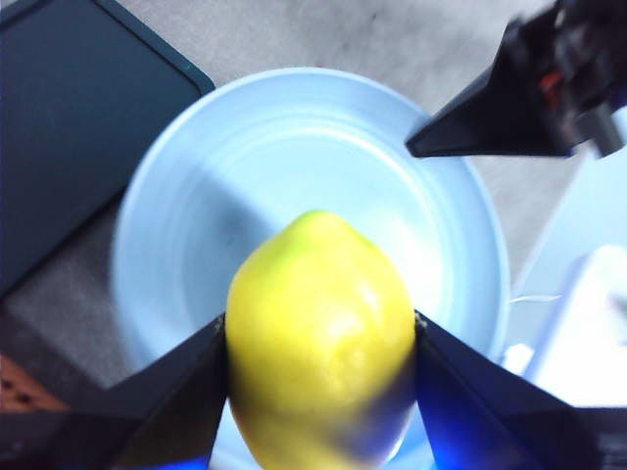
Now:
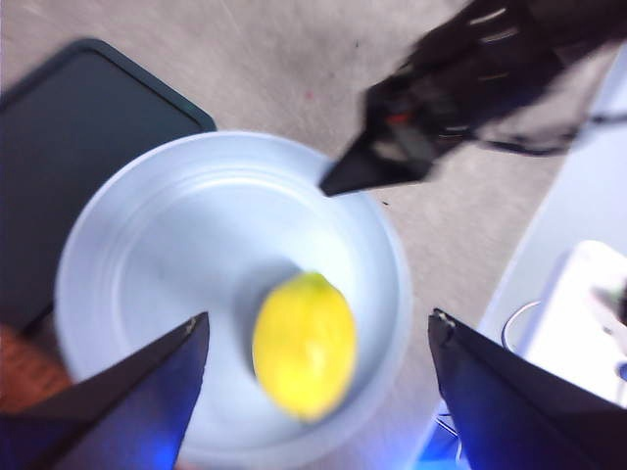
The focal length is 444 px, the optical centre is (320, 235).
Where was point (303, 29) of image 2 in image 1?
out of view
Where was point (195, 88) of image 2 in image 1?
[194, 46]
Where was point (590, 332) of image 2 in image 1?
[605, 342]
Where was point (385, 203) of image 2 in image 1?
hidden
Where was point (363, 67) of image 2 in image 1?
[380, 40]
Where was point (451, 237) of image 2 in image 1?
hidden
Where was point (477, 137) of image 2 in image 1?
moved
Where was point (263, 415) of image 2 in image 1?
on the gripper
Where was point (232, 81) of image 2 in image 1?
[236, 43]
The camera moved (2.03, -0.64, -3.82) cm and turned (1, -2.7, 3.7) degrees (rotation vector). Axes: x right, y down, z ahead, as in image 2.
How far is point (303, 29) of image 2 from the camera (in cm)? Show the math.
In image 1: out of view, so can't triangulate
Depth ≈ 46.8 cm
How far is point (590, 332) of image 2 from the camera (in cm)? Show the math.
In image 1: (605, 342)
Lens distortion: small
With the camera's turn undone = (605, 342) rotated by (-1, 2.7, -3.7) degrees = (644, 334)
Shift in x = 644 - 590 = 54 px
Pixels from centre = 644 - 320 = 324 px
Depth = (focal length × move right - pixels from centre × move ahead) / shift = (444 × 2.03 - 324 × (-3.82)) / 54 = (901.32 - (-1237.68)) / 54 = 2139 / 54 = 39.6 cm
